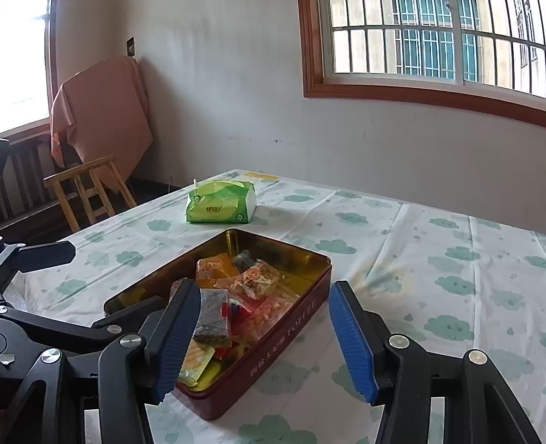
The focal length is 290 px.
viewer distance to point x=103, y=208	1190 mm
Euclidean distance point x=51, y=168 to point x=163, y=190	1197 mm
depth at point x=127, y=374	64 mm
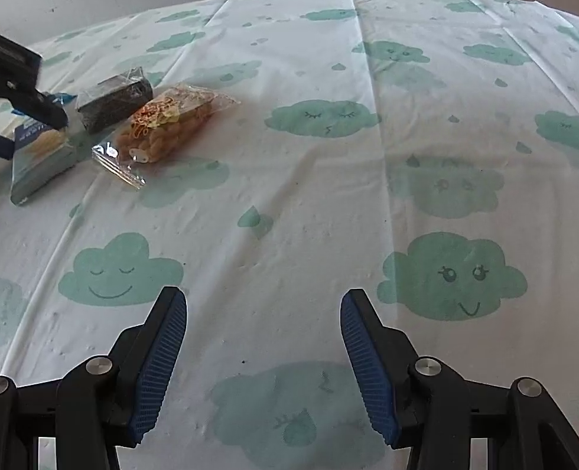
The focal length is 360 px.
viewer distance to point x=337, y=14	353 mm
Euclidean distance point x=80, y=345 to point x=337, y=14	396 mm
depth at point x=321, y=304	147 mm
